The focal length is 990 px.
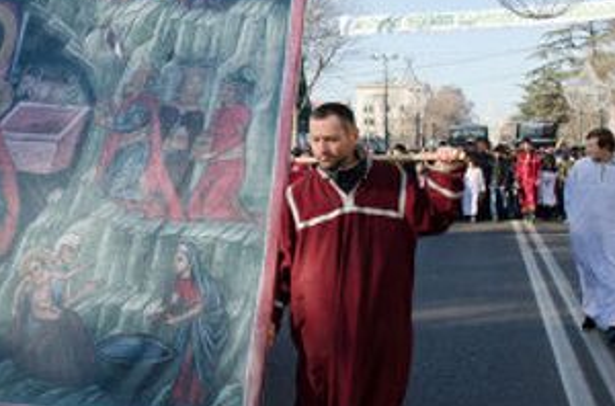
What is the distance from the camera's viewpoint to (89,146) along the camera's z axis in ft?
15.2

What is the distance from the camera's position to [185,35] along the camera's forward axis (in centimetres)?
470

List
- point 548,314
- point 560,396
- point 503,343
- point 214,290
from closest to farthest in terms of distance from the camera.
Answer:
point 214,290, point 560,396, point 503,343, point 548,314

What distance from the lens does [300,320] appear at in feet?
14.4

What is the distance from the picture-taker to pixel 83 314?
439 centimetres

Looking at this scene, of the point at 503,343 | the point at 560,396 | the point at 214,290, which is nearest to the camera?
the point at 214,290

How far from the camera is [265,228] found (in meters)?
4.24

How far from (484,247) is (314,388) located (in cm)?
1436

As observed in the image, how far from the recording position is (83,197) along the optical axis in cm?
457

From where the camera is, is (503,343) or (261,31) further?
(503,343)

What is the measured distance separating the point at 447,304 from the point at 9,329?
23.5 feet

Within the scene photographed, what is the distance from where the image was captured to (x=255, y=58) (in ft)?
14.8

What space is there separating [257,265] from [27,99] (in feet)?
5.22

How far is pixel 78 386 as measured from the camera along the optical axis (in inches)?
169

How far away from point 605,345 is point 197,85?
5.56 metres

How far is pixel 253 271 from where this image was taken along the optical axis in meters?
4.20

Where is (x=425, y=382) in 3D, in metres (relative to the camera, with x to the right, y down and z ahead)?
(0.82, 1.27, 7.20)

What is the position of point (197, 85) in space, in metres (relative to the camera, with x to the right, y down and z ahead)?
(-0.51, -0.55, 4.59)

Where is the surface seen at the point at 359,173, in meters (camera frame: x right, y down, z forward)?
(0.23, -0.13, 4.41)

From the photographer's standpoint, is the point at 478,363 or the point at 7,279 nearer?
the point at 7,279

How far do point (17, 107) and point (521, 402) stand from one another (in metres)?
3.80

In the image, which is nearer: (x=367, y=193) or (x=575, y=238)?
(x=367, y=193)

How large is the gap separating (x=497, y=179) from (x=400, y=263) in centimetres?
2175
